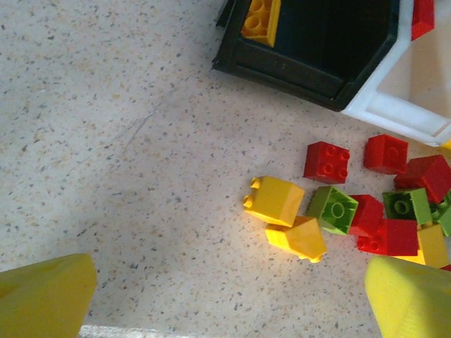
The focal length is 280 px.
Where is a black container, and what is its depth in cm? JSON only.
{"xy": [332, 42], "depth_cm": 25.6}
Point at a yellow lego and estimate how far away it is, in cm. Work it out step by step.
Position in the image: (275, 198)
Endpoints: (264, 220), (280, 180)
Span in the image = sqrt((280 - 264)^2 + (220 - 180)^2) = 43 px
Actual span ≈ 3.4 cm
Depth = focal length * actual span / span in the image = 280 * 3.4 / 43 = 22.1 cm
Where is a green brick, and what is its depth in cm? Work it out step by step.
Position in the image: (334, 209)
Endpoints: (311, 201), (352, 218)
Span in the image = sqrt((352 - 311)^2 + (218 - 201)^2) = 44 px
Actual span ≈ 3.7 cm
Depth = focal length * actual span / span in the image = 280 * 3.7 / 44 = 23.5 cm
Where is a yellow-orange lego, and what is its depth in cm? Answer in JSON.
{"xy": [258, 28], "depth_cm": 21.7}
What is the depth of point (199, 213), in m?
0.21
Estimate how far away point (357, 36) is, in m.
0.23
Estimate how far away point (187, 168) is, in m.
0.22
